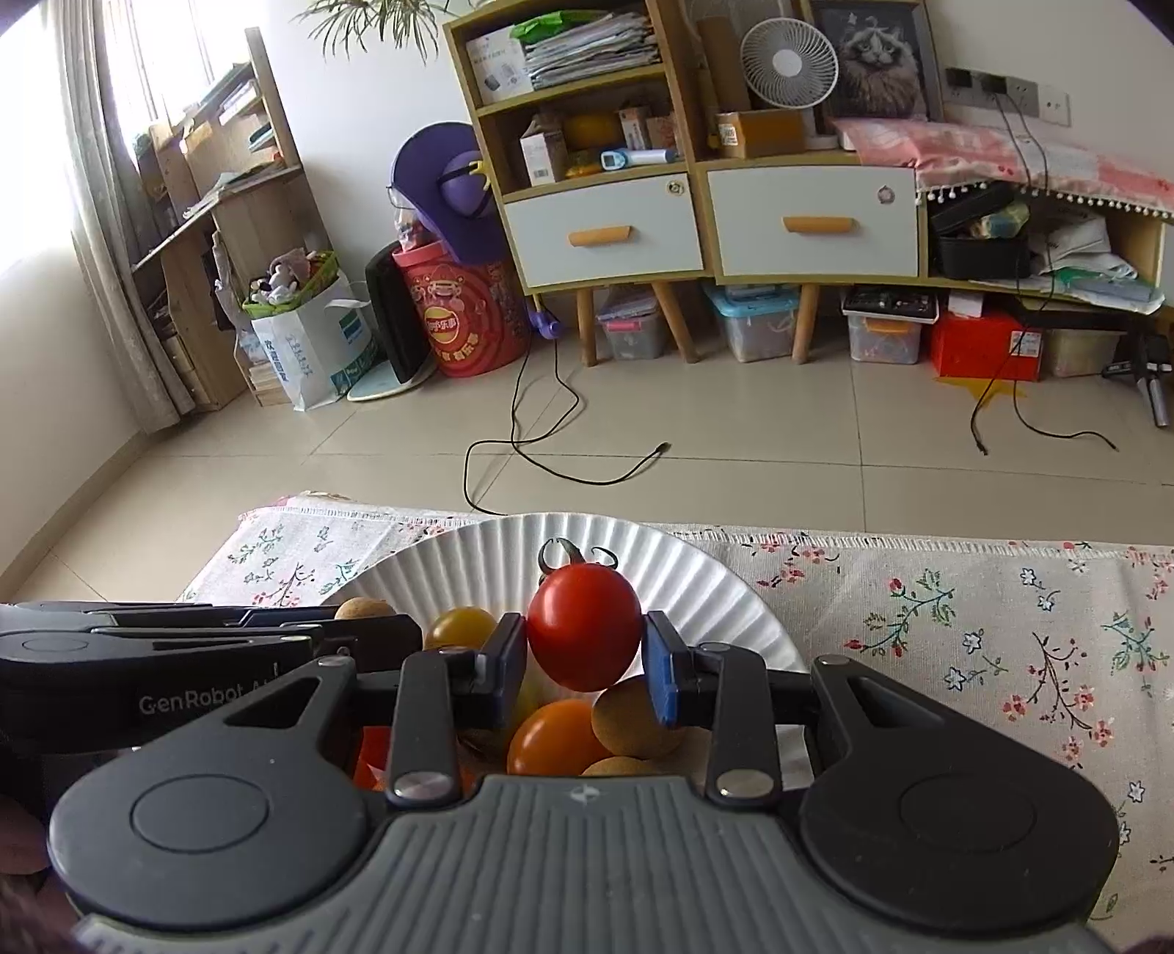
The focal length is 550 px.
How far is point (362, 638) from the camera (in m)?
0.155
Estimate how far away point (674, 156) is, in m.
0.790
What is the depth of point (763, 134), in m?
0.704
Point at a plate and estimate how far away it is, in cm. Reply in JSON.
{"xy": [478, 564], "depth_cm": 21.7}
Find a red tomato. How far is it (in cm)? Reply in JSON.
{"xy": [585, 624], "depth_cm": 12.9}
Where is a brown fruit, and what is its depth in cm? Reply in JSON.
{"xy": [360, 604], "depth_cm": 17.7}
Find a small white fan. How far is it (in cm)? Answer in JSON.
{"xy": [789, 61], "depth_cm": 66.0}
